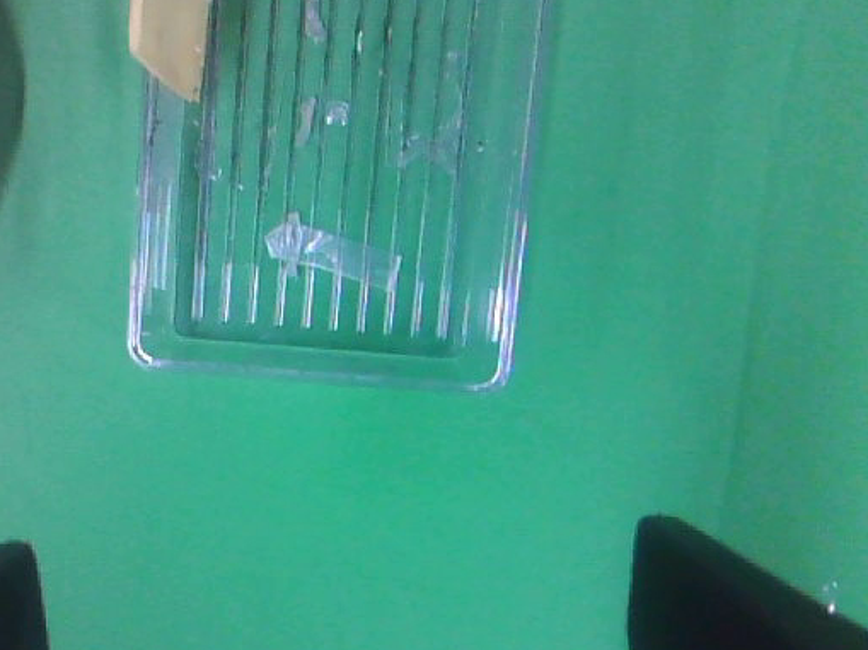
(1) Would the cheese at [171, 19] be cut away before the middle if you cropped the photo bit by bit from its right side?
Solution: No.
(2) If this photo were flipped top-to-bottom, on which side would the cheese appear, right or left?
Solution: Left.
